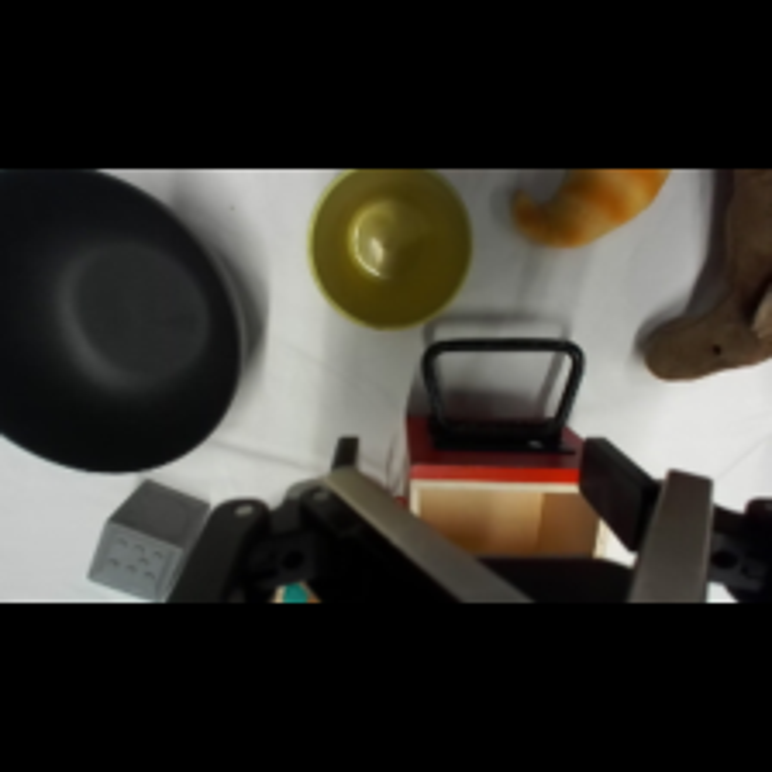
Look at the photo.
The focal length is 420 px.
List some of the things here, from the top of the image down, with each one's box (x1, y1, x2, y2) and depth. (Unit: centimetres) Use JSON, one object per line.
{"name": "yellow bowl", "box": [310, 169, 472, 331], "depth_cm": 27.4}
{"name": "orange croissant", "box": [514, 169, 669, 248], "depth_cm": 24.6}
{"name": "brown plush toy", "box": [648, 169, 772, 379], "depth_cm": 25.0}
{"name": "black bowl", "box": [0, 169, 241, 472], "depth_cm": 29.4}
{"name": "gray block", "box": [90, 482, 210, 603], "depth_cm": 29.7}

